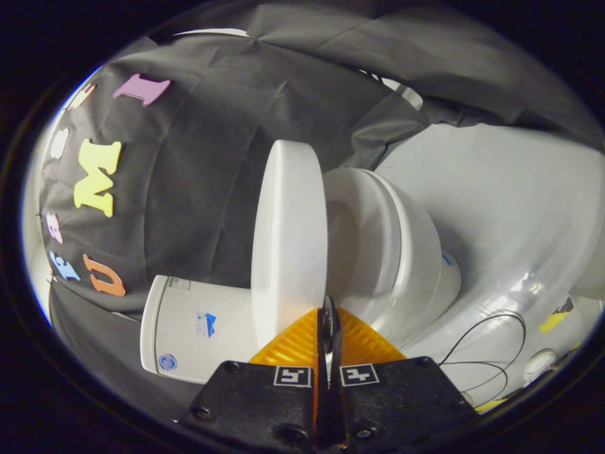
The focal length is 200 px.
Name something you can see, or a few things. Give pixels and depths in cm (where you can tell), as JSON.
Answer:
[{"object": "white glossy floor", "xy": [515, 208]}, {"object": "thin black cable", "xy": [524, 330]}, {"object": "seat", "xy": [367, 233]}, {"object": "white tank", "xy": [194, 334], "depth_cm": 37.9}, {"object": "bowl", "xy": [421, 265], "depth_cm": 19.8}, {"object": "black cloth wall", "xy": [200, 164], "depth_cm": 82.6}]

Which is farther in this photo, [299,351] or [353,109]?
[353,109]

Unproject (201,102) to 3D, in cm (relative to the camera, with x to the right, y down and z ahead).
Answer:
(-48.5, -64.7, 66.2)

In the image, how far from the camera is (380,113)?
78.5 centimetres

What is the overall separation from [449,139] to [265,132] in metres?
0.813

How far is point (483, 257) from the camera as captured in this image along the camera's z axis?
37.5cm

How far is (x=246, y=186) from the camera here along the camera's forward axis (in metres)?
0.969

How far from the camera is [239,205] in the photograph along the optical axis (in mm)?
1002

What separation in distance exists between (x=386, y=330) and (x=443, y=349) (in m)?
0.425

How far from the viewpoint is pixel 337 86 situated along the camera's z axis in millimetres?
693

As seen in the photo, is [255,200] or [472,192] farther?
[255,200]

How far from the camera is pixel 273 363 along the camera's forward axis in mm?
75

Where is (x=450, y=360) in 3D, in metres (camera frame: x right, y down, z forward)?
(0.398, 0.435, 0.318)

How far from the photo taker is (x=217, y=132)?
78.3 centimetres

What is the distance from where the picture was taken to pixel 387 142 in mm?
865

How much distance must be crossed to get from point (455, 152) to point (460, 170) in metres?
0.101

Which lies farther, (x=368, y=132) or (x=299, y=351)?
(x=368, y=132)

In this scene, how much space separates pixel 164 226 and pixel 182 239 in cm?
13.3
